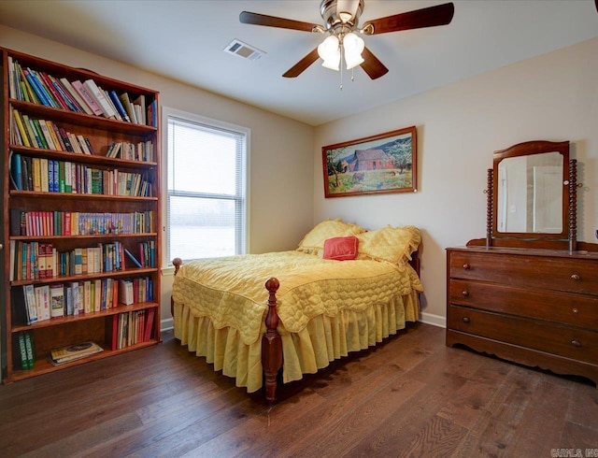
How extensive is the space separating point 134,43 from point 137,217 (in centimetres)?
140

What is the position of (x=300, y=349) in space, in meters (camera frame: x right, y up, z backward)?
(0.01, -0.79, -1.95)

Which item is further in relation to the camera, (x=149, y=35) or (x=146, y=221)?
(x=146, y=221)

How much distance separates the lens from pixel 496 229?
272cm

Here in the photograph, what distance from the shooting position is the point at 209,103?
128 inches

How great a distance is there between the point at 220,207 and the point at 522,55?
125 inches

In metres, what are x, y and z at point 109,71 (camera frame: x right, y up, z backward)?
(-1.67, 1.39, -2.63)

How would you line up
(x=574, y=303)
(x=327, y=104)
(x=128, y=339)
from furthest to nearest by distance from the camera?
1. (x=327, y=104)
2. (x=128, y=339)
3. (x=574, y=303)

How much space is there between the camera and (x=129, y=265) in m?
2.64

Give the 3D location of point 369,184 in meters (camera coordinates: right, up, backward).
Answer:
(0.88, 0.55, -3.70)

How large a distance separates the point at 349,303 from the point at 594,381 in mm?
1619

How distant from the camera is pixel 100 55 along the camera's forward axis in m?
2.56

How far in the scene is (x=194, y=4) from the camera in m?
1.93

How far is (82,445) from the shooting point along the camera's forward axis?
4.70 feet

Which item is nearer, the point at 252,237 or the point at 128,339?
the point at 128,339

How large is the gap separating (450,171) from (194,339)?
291 centimetres

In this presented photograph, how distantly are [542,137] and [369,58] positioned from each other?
169cm

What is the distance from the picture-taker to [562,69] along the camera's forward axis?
2.41 metres

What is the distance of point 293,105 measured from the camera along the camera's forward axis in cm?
358

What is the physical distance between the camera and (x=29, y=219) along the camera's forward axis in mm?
2121

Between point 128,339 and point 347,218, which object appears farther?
point 347,218

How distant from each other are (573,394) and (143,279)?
10.7 ft

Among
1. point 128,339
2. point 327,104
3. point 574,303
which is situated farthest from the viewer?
point 327,104
